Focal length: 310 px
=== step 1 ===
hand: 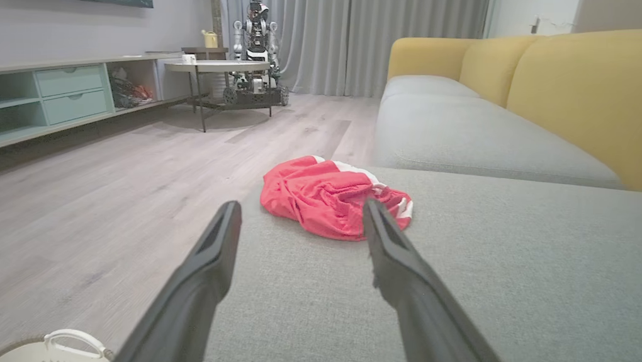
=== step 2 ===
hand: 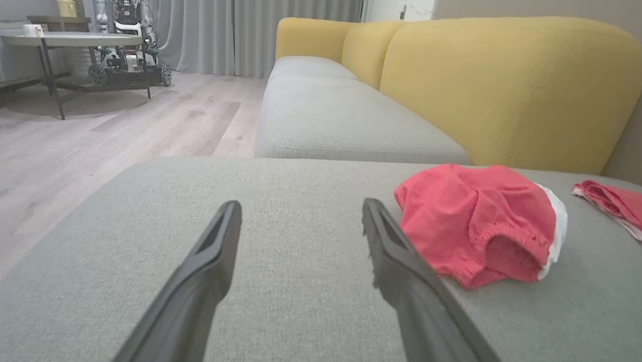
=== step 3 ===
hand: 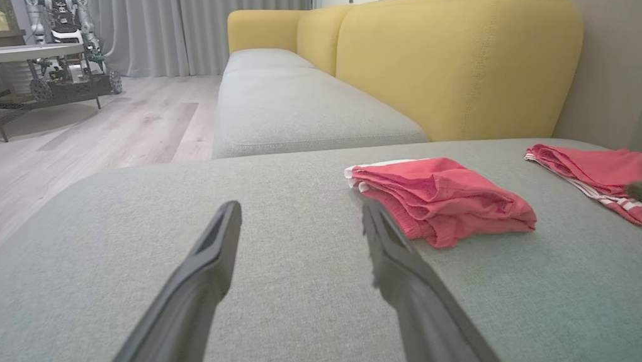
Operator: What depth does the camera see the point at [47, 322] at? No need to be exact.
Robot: 0.2 m
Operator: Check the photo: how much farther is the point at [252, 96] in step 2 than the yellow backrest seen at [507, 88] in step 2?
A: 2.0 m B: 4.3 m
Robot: A
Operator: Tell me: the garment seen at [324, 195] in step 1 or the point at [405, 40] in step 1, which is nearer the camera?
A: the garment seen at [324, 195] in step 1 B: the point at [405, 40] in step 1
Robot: A
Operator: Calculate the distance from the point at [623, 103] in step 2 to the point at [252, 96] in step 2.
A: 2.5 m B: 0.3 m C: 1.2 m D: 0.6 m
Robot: A
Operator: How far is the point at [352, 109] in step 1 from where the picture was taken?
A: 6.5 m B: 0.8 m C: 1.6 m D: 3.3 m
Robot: D
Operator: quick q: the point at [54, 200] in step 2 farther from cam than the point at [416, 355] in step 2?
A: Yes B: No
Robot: A
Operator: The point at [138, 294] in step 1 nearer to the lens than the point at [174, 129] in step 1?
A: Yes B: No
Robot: A
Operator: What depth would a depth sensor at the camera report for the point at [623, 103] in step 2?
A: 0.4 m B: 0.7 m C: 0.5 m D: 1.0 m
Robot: B
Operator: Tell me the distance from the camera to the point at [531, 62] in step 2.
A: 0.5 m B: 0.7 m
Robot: B
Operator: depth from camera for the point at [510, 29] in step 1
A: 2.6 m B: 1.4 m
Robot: A
